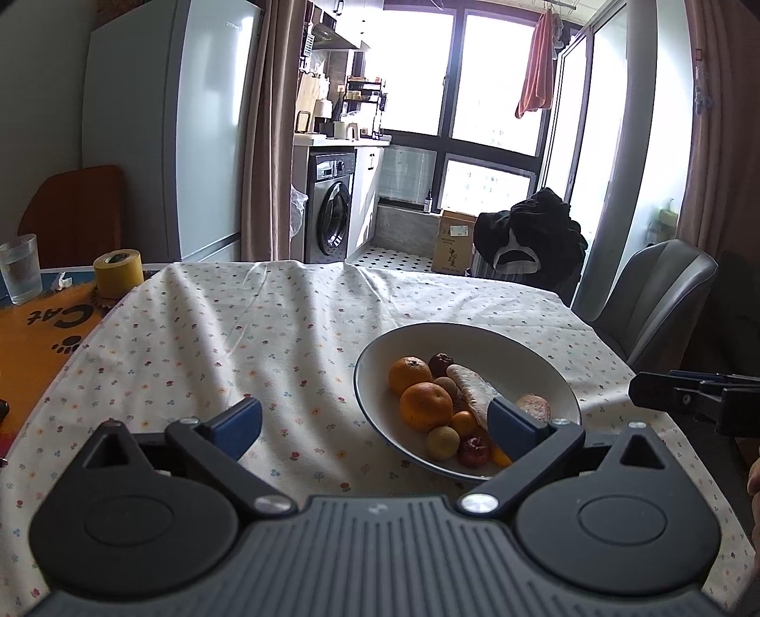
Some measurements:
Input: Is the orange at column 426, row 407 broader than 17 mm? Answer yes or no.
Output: Yes.
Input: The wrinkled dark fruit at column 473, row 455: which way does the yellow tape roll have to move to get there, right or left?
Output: Right.
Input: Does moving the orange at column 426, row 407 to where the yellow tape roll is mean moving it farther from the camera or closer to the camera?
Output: Farther.
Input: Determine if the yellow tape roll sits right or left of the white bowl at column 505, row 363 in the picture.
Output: Left.
